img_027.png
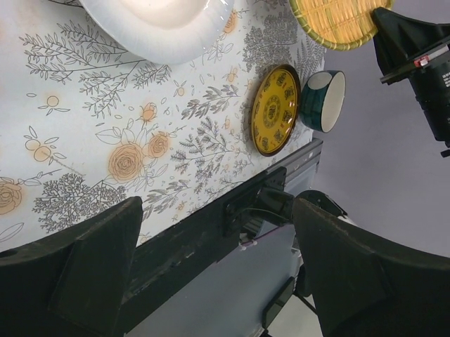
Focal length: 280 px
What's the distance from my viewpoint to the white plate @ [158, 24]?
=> ~23.0 cm
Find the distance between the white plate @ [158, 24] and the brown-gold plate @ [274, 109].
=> ~27.8 cm
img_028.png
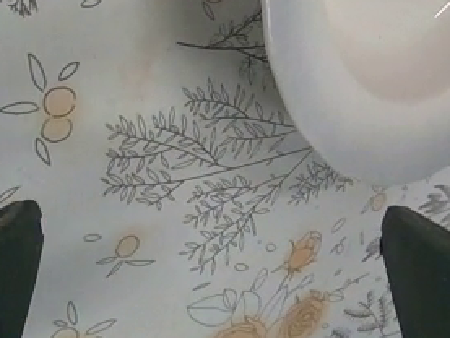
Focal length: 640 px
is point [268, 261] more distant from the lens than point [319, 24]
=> yep
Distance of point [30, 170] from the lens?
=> ~17.8 cm
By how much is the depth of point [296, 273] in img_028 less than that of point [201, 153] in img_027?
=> 8.6 cm
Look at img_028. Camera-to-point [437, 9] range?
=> ~24.6 cm
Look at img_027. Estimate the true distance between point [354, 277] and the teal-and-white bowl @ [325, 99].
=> ~44.5 cm
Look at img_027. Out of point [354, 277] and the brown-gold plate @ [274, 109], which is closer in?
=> point [354, 277]
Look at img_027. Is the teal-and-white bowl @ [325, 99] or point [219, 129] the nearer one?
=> point [219, 129]
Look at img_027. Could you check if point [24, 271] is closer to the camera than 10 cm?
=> yep
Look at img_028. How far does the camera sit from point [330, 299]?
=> ~30.1 cm
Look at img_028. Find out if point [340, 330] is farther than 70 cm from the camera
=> nope
